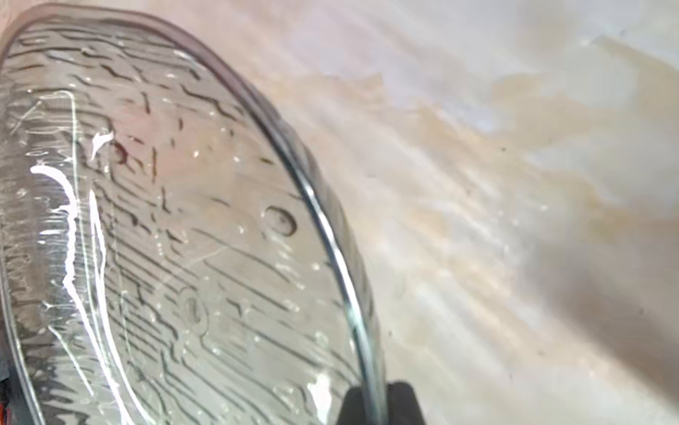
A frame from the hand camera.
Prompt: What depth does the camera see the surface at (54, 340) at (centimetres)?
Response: Approx. 17.7 cm.

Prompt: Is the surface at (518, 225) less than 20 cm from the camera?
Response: Yep.

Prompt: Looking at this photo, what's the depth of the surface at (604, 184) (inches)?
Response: Approx. 4.0 in.

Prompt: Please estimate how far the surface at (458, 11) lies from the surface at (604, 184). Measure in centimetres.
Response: Approx. 4.8 cm.

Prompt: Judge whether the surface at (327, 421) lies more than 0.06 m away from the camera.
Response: Yep.

